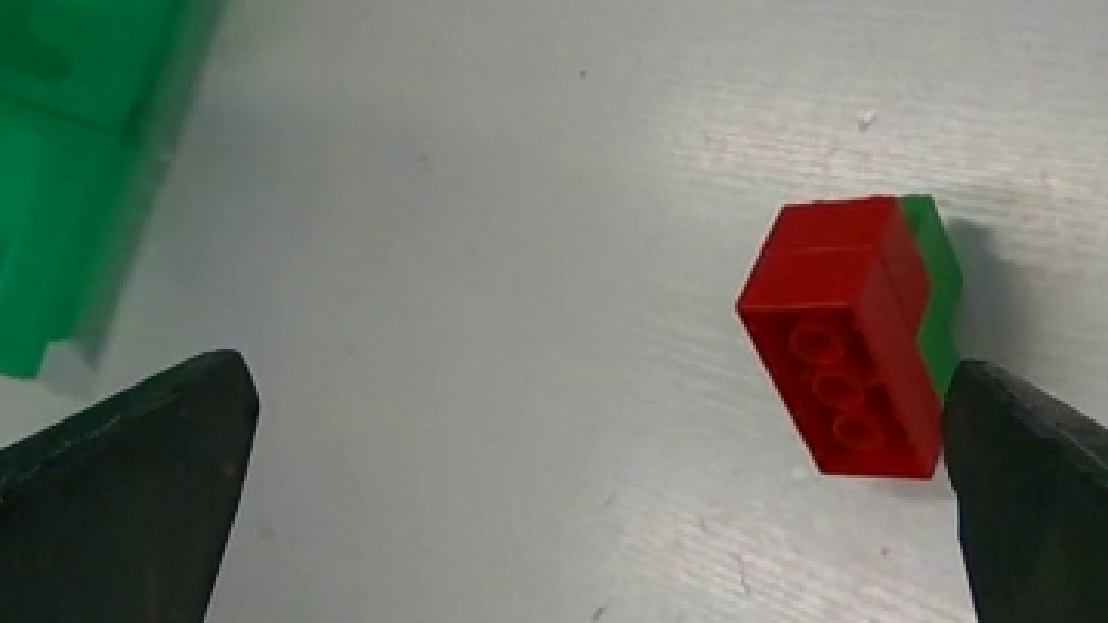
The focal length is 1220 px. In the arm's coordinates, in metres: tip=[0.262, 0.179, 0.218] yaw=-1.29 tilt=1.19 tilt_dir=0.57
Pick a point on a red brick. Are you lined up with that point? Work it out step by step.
Red brick: pixel (844, 328)
Going straight down, the gripper lands at: (1083, 447)
Gap right in the image ≈ -0.035 m
Gap up in the image ≈ 0.027 m
Image right, in the arm's axes = (cos(yaw), sin(yaw)) = (cos(-1.29), sin(-1.29)) = (0.277, -0.961)
Image up, in the arm's axes = (-sin(yaw), cos(yaw)) = (0.961, 0.277)
Move = gap right × image right + gap up × image up = -0.035 × (0.277, -0.961) + 0.027 × (0.961, 0.277) = (0.016, 0.041) m
New position = tip + move = (0.262, 0.179) + (0.016, 0.041) = (0.278, 0.220) m
Distance to move = √(0.016² + 0.041²) = 0.044 m
Lined up (within 0.02 m)? 0.044 ≥ 0.02, so no
